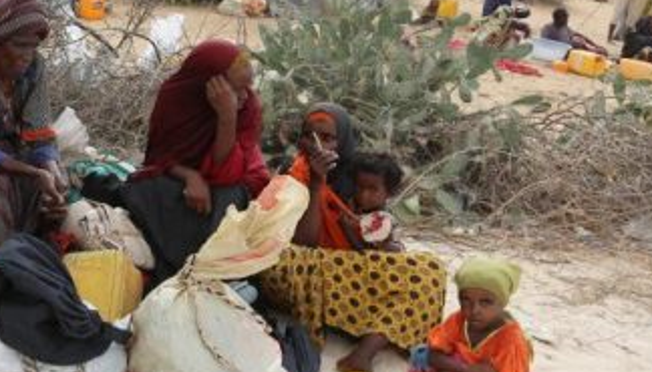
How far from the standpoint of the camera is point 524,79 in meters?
9.47

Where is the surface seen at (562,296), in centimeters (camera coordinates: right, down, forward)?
(107, 51, 427)

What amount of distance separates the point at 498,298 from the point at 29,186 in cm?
162

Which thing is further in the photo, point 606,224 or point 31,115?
point 606,224

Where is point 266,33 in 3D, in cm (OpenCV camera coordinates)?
(-39, -99, 595)

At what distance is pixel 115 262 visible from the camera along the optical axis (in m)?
2.95

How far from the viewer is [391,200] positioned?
16.2 feet

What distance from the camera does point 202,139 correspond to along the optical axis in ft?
11.1

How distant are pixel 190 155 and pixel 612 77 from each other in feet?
12.4

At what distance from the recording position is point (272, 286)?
3294 millimetres

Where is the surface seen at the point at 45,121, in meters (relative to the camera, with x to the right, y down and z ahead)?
(-1.05, -0.24, 3.31)

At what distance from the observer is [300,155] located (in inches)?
129

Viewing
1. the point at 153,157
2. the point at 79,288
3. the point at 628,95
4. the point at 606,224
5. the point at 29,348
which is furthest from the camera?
the point at 628,95

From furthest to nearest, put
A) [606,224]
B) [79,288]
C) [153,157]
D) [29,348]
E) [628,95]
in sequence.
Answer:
[628,95] → [606,224] → [153,157] → [79,288] → [29,348]

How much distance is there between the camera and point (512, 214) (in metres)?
5.14

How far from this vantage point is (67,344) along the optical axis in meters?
2.43

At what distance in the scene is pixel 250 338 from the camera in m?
2.57

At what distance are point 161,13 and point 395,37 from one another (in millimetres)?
6077

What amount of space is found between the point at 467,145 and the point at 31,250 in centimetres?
337

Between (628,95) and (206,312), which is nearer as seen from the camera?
(206,312)

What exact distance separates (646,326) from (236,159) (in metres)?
1.98

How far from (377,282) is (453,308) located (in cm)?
71
